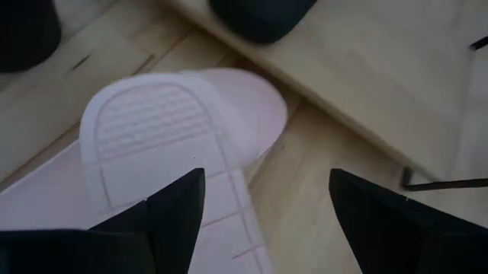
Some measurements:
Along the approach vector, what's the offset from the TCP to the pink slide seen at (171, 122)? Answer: 3.9 centimetres in the pointing direction.
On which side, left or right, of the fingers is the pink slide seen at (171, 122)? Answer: Pretty sure it's left.
